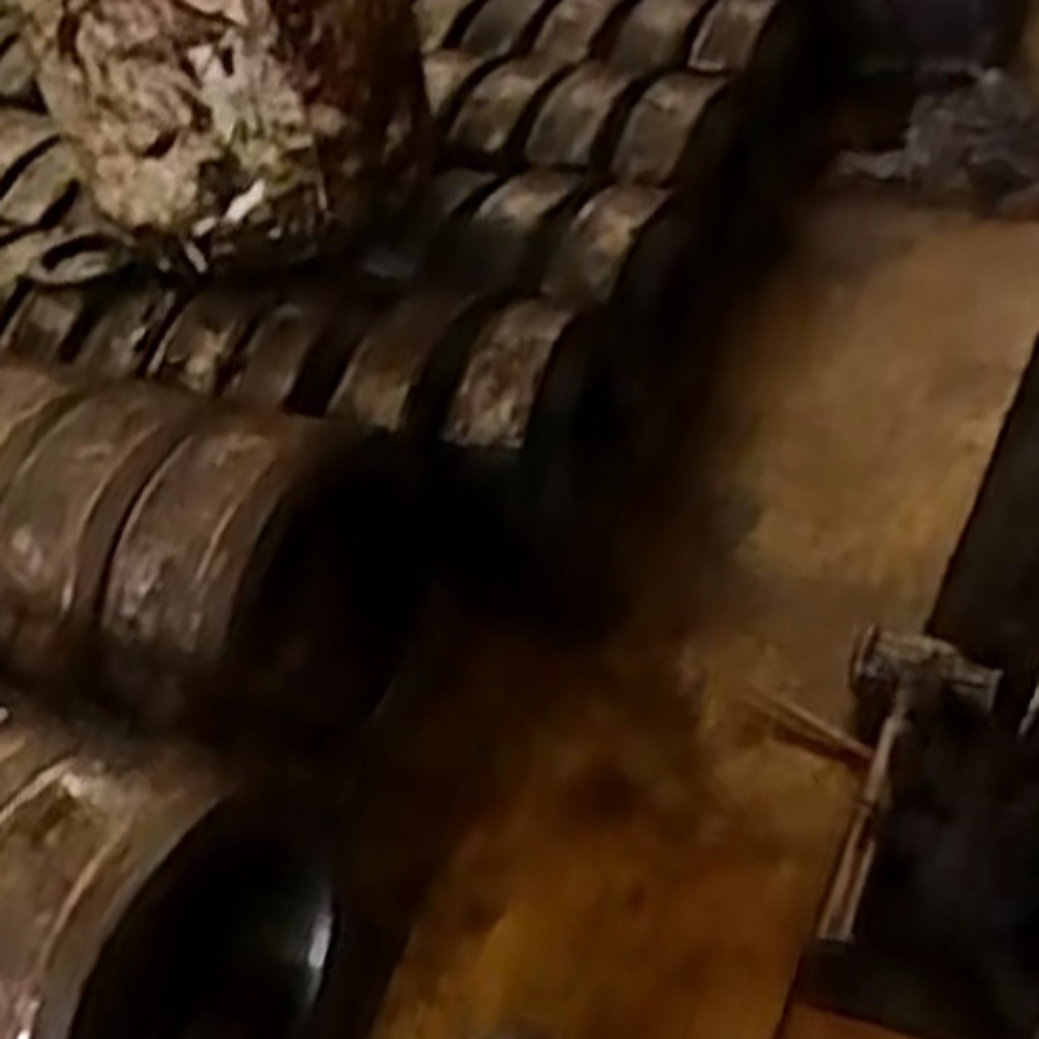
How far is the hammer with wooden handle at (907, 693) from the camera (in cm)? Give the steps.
Edge pixels: (923, 633), (844, 944)
Physical size ~ 19.5 cm
Apparent size = sqrt((923 - 844)**2 + (944 - 633)**2) = 321 px
Focal length ~ 1600 px
Distance = focal length * physical size / apparent size = 1600 * 19.5 / 321 = 97.2 cm
